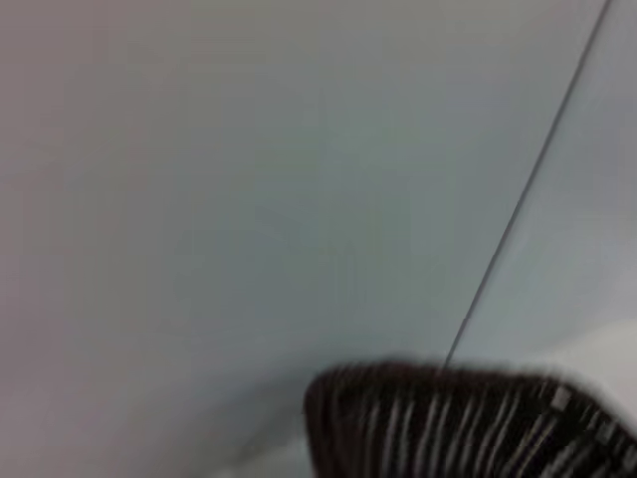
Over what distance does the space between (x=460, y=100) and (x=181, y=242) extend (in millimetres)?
161

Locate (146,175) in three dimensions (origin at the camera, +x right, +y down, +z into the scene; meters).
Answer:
(-0.063, -0.025, 0.233)

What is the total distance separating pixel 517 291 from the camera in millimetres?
474

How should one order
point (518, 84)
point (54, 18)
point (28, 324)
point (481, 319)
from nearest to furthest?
1. point (54, 18)
2. point (28, 324)
3. point (518, 84)
4. point (481, 319)

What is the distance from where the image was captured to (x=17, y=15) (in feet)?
0.59

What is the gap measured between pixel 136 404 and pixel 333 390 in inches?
3.88

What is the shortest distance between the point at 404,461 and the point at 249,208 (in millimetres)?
193

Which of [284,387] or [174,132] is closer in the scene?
[174,132]

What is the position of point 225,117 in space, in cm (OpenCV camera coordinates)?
(-3.4, -4.9, 23.9)

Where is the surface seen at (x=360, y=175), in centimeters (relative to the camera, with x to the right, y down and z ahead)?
(2.5, -3.3, 30.3)

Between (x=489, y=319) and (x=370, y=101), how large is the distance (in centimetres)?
25.6

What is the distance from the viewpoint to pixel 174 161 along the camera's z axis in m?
0.24

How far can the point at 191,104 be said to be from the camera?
227 mm

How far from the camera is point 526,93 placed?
344 millimetres

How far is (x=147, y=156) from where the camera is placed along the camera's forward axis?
0.23 metres

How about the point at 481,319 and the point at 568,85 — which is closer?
the point at 568,85

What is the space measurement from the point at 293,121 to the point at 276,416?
0.20m

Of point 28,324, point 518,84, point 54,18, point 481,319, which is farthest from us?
point 481,319

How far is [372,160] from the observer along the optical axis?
0.30m

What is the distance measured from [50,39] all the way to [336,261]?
0.18 meters

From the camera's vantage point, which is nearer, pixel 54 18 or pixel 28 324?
pixel 54 18

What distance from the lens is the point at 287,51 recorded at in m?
0.24

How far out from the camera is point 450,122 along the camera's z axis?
321 millimetres
